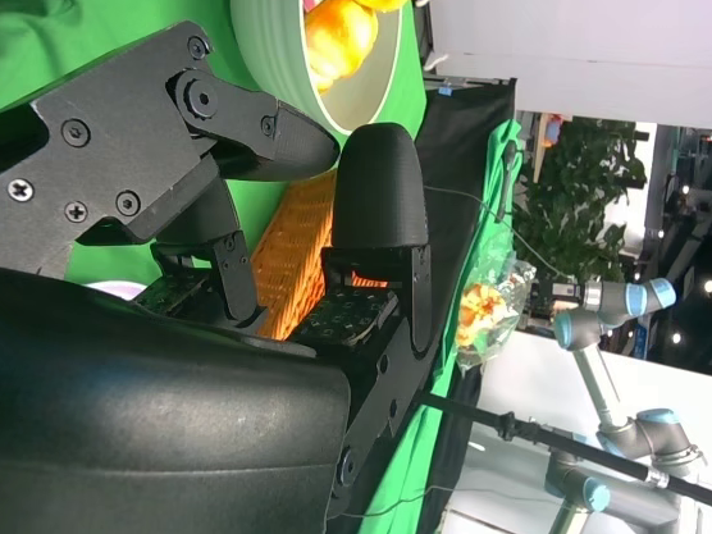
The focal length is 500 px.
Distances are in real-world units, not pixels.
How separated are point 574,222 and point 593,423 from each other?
8.442 ft

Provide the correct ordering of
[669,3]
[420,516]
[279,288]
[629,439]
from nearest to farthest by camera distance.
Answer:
[279,288] → [420,516] → [629,439] → [669,3]

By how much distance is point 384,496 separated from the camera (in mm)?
875

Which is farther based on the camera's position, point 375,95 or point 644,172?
point 644,172

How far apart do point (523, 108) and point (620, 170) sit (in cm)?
184.7

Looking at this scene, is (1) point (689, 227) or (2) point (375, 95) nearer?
(2) point (375, 95)

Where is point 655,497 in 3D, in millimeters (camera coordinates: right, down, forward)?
(868, 670, 1433)

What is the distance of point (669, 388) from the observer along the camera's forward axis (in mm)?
1737

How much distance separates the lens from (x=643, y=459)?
4.891 ft

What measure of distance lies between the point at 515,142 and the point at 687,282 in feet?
17.298

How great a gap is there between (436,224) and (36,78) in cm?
90.5

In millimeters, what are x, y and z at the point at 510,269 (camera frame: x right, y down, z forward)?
(340, 6, 1097)

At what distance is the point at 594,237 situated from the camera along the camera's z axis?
390.1 centimetres

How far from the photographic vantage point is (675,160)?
5471 mm

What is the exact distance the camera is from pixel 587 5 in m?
2.091

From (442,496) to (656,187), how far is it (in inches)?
217.63

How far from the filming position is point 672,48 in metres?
2.106

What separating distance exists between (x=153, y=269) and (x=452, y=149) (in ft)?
3.059

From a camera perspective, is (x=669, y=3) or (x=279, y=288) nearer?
(x=279, y=288)

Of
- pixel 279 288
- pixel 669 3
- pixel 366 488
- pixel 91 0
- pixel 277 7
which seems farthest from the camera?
pixel 669 3

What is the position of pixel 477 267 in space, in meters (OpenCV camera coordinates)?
(0.269, 0.000, 1.108)

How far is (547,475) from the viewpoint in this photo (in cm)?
136.4

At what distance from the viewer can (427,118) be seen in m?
1.198
